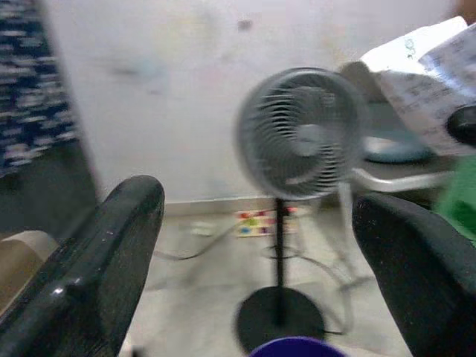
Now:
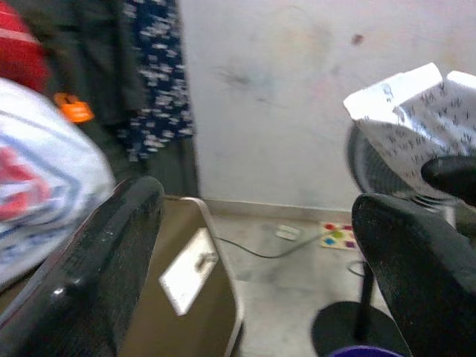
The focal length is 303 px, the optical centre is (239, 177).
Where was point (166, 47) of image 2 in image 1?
[23, 35]
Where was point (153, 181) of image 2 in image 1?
on the gripper
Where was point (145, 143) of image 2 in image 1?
[6, 155]
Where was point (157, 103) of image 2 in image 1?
[19, 105]
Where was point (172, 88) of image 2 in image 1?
[40, 85]
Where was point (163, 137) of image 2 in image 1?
[37, 144]
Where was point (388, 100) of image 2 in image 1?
moved
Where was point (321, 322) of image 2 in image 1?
[244, 314]
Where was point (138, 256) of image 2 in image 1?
on the gripper
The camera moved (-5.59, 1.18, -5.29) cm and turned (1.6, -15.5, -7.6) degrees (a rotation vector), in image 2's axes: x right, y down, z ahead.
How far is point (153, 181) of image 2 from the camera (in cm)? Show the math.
Match in image 1: it moves with the camera, so can't triangulate
Depth by eye: about 9.6 cm
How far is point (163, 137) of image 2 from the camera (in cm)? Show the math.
Match in image 1: (37, 144)
Lens distortion: small
Corrected for the turn = (37, 144) rotated by (-1.6, 15.5, 7.6) degrees = (144, 138)
Disparity in x = 144 - 163 = -19 px
Pixels from centre = 144 - 239 = -95 px
Depth = (focal length * move right - pixels from centre * move ahead) / disparity = (303 * (-5.59) - (-95) * (-5.29)) / (-19) = (-1693.77 - 502.55) / (-19) = -2196.32 / (-19) = 115.6 cm
